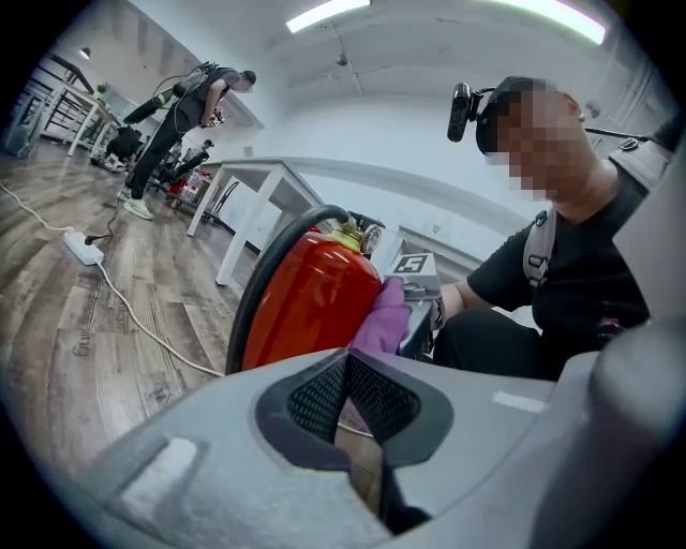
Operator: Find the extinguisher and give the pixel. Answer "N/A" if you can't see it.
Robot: (x=310, y=306)
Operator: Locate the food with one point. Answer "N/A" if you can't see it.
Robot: N/A
